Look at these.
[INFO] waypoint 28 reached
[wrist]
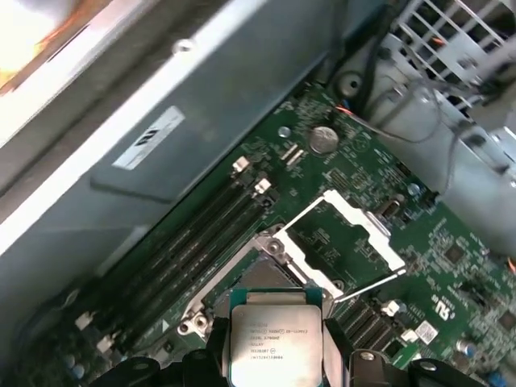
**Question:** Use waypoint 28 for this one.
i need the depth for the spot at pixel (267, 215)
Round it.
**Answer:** Roughly 22cm.

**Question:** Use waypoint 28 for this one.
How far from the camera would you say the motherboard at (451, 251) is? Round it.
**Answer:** Roughly 22cm.

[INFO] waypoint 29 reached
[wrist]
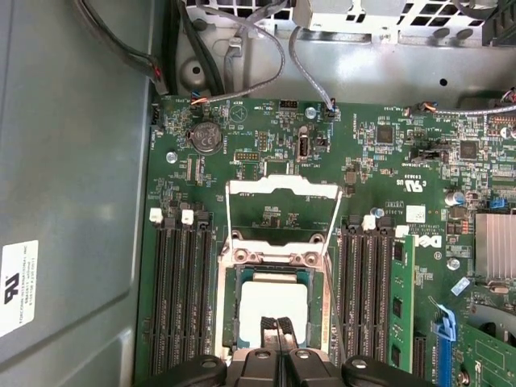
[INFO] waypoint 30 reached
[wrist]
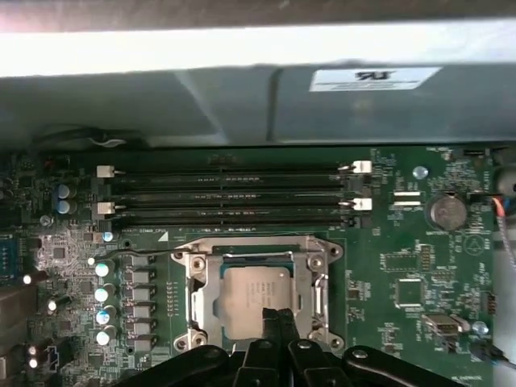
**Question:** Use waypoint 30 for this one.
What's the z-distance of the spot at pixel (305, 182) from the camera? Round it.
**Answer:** Roughly 19cm.

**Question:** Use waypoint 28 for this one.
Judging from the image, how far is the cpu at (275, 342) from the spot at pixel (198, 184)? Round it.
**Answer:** Roughly 12cm.

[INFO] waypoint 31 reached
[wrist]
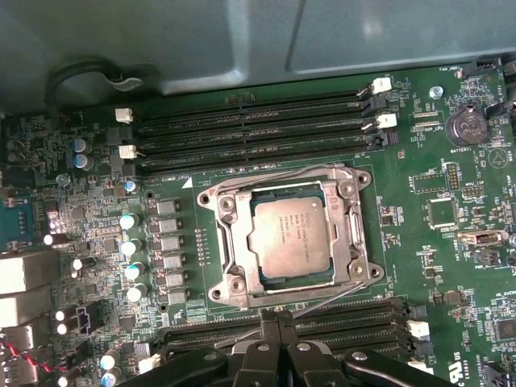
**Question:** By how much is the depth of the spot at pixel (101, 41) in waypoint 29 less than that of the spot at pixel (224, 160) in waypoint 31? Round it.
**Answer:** 4cm.

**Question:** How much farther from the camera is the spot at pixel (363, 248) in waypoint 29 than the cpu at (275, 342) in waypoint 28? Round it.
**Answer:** 6cm.

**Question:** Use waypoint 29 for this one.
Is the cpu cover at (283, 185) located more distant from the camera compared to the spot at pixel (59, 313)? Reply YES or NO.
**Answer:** YES.

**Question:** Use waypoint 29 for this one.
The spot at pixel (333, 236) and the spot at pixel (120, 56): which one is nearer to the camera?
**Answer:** The spot at pixel (120, 56).

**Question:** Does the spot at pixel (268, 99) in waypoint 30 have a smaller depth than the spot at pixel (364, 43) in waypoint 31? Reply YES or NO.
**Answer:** YES.

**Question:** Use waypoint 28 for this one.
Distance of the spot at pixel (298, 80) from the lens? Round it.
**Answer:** Roughly 23cm.

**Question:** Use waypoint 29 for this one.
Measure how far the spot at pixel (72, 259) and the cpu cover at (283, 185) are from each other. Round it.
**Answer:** Roughly 10cm.

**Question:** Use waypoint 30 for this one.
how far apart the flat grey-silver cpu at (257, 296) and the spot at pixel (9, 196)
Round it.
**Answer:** Roughly 16cm.

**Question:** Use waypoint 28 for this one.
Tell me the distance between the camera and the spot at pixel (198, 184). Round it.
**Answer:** Roughly 23cm.

